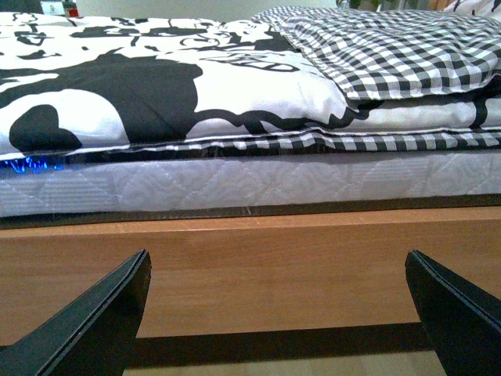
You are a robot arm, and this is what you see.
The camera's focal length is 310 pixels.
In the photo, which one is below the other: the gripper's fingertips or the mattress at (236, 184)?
the gripper's fingertips
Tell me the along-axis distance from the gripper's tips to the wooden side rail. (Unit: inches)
6.5 inches
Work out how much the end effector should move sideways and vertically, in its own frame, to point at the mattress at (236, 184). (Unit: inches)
left 0.9 inches and down 2.9 inches
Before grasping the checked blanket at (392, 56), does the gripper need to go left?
no
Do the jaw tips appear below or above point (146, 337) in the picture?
above
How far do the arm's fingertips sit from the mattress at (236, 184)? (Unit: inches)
8.0 inches
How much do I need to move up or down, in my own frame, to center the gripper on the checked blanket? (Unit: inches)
up 1.1 inches
